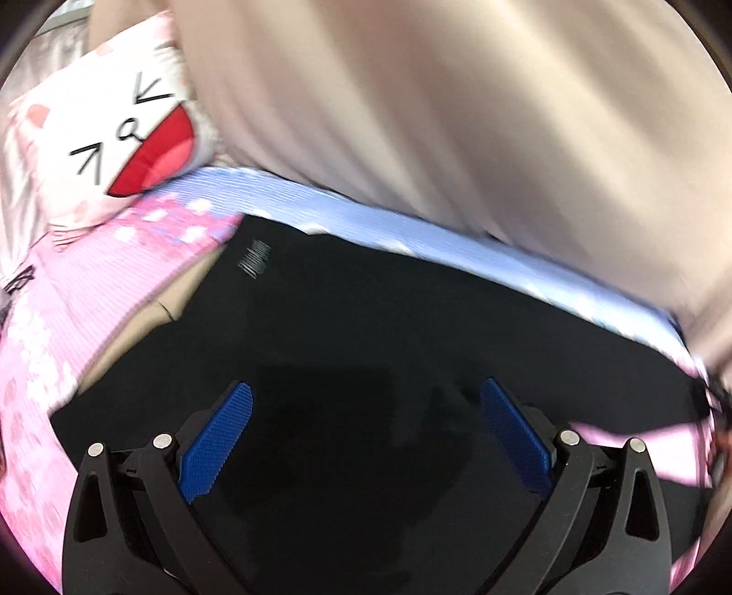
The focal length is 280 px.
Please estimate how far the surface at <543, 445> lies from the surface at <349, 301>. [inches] 7.7 inches
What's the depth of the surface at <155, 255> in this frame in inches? 10.7 inches
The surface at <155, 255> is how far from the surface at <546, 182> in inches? 18.0 inches
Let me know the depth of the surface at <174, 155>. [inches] 13.5 inches
